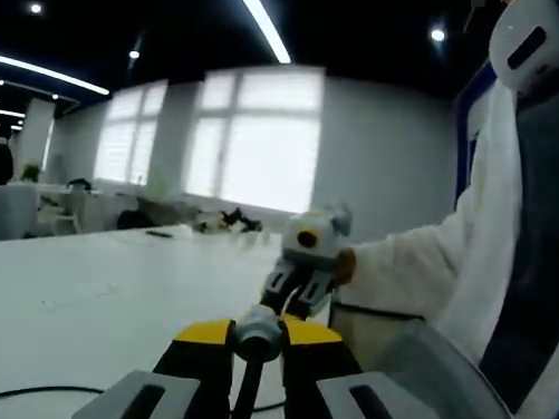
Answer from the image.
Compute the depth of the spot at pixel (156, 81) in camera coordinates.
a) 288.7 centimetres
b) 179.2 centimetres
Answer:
a
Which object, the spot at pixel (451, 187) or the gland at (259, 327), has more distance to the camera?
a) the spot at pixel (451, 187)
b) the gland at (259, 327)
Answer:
a
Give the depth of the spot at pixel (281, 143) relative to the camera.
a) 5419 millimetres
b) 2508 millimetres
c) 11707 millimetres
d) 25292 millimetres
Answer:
b
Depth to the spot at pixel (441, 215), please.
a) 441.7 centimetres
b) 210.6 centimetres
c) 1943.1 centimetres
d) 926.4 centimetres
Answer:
b
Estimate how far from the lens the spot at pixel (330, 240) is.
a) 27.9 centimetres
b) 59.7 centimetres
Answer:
a
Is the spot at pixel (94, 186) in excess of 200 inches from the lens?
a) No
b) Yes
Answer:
a
